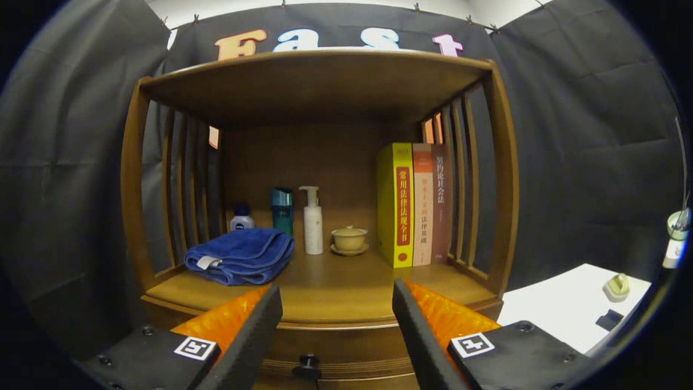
Can you estimate how far the blue label @ [241, 218] is from the folded blue towel @ [242, 256]?

8.9 in.

Can you estimate how far the saucer @ [349, 253] is from the wooden cabinet @ [503, 158]?

16.2 in.

Can you estimate how far the teal bottle @ [281, 210] is from the closed drawer @ [339, 345]?

15.6 in.

Can you estimate how far the countertop @ [339, 289] is from the white pump bottle @ [313, 220]?

10.2 in.

Can you estimate how far the spot at pixel [405, 228] is from the spot at pixel [253, 119]?

18.0 in.

Can you estimate how far the spot at pixel [312, 54] is from the spot at pixel [235, 282]?

16.5 in.

How far does the camera sit from the countertop @ [339, 289]?

14.7 in.

Order the closed drawer @ [339, 345] and the saucer @ [349, 253] by distance to the camera: which is closest?

The closed drawer.

